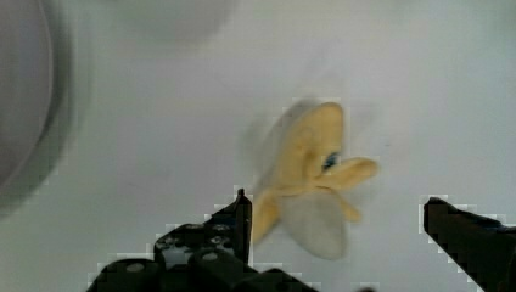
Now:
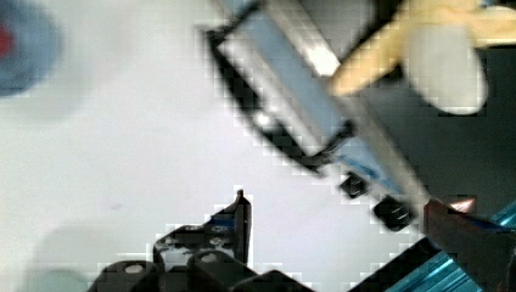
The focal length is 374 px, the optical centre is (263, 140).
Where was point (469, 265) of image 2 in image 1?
on the gripper
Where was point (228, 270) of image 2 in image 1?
on the gripper
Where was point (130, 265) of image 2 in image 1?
on the gripper
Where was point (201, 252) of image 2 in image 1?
on the gripper
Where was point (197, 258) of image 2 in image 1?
on the gripper
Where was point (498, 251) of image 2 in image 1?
on the gripper
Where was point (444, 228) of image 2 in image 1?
on the gripper
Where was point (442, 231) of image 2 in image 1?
on the gripper
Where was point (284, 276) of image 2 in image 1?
on the gripper
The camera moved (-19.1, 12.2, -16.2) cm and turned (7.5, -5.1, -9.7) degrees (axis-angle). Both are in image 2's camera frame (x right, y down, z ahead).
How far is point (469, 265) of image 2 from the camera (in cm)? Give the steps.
In image 1: it moves with the camera, so can't triangulate
Depth by eye: about 13.7 cm
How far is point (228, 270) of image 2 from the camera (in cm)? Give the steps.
In image 1: it moves with the camera, so can't triangulate
Depth by eye: about 9.4 cm
